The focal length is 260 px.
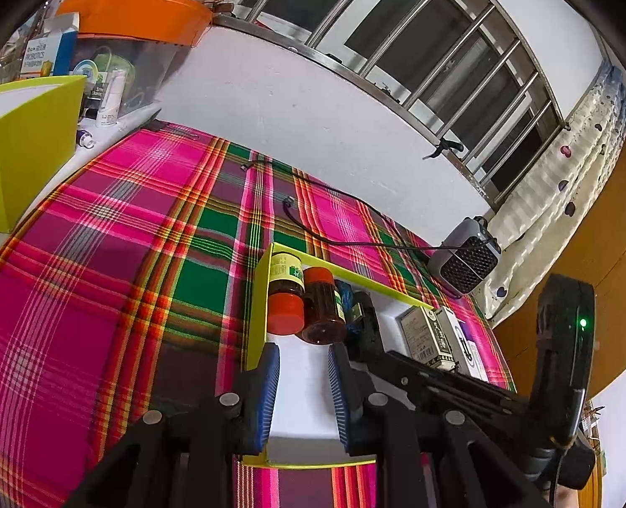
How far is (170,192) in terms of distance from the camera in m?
0.22

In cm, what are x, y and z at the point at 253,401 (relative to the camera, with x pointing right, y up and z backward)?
(-1.9, -4.7, -7.1)

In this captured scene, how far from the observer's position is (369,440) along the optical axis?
0.196ft

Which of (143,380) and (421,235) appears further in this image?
(421,235)

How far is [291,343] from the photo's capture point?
0.568 feet

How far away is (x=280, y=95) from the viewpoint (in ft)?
1.58

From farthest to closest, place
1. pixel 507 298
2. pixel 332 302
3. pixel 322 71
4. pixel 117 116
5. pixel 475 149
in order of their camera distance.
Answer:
pixel 507 298 > pixel 475 149 > pixel 322 71 > pixel 117 116 > pixel 332 302

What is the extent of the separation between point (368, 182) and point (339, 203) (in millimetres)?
289

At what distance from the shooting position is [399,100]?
1.855ft

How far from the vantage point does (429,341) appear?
22.2 cm

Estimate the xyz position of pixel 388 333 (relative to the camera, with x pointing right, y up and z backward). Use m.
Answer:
(0.076, -0.078, -0.240)

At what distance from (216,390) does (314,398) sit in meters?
0.07

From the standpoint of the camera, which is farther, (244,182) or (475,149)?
(475,149)

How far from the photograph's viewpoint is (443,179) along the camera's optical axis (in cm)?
69.1

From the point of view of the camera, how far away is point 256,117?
50.4 centimetres

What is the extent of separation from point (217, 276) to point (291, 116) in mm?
470

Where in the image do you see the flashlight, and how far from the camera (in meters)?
[365,311], 0.205 meters

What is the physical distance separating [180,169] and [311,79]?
0.38 metres
